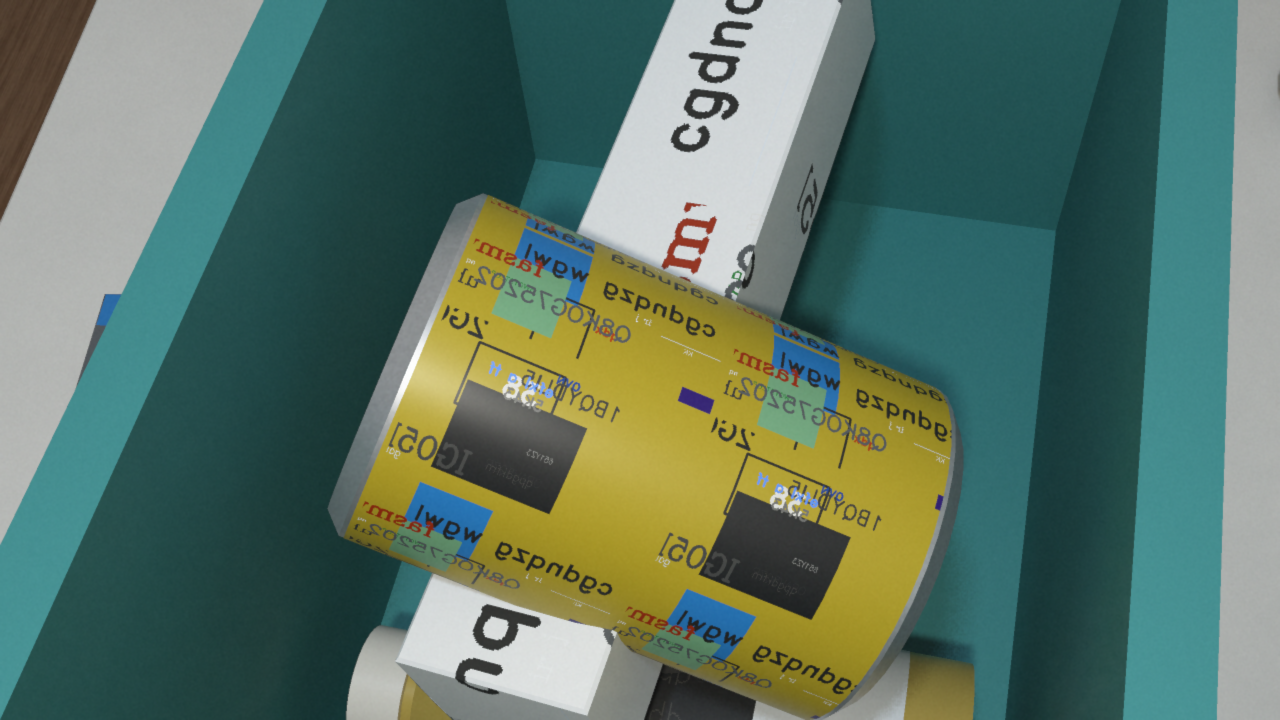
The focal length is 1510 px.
Question: What is the distance between the can at <654, 464> and the spot at pixel <1227, 613>, measured point to point?
Answer: Roughly 219 mm in a straight line.

Question: Could you check if the spot at pixel <1227, 613> is closer to the camera than 900 mm?
Answer: yep

Question: Is the camera more than 700 mm away from the can at <654, 464>?
Answer: nope

Question: Say whether the spot at pixel <1112, 351> sits closer to the lens than the spot at pixel <385, 700> does.
Answer: yep

Question: Depth-wise, how much farther is the spot at pixel <134, 254> than the spot at pixel <929, 718>?
Answer: I'd say 169 mm.

Question: How far into the scene is the spot at pixel <126, 269>, counting from the camera?
Answer: 502 mm.

Question: Give the depth of the spot at pixel <577, 104> relative to the camera.
Answer: Roughly 483 mm.

